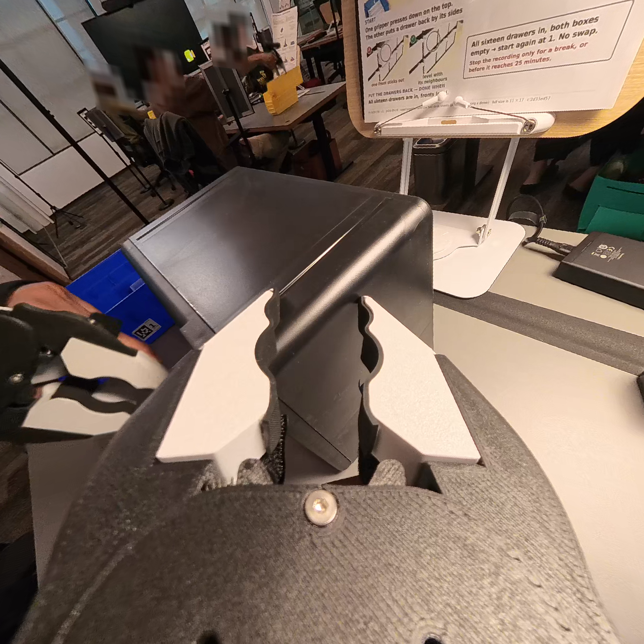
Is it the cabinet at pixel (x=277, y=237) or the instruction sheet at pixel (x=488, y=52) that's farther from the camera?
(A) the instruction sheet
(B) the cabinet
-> (A) the instruction sheet
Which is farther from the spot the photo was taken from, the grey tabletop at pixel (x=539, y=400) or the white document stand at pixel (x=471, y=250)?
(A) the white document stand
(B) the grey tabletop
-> (A) the white document stand
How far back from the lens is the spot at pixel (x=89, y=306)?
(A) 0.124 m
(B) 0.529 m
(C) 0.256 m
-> (C) 0.256 m
